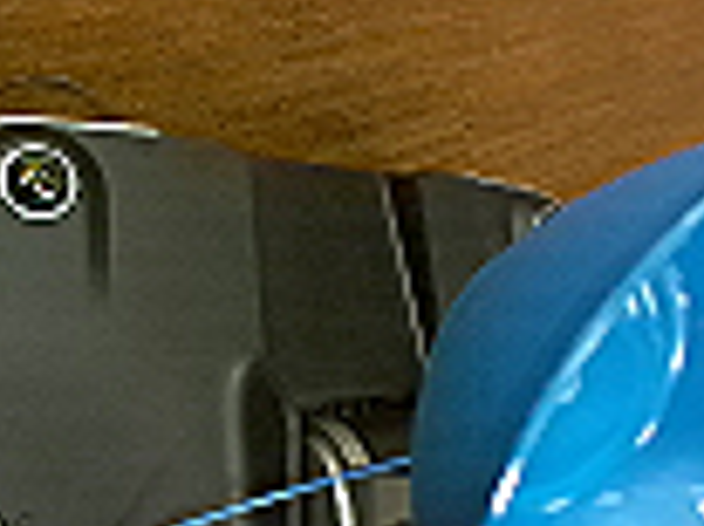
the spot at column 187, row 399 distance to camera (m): 0.457
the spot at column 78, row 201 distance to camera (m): 0.461
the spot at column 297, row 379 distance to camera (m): 0.534
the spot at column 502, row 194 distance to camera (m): 0.715
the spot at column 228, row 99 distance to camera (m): 0.854
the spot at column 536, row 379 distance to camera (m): 0.158
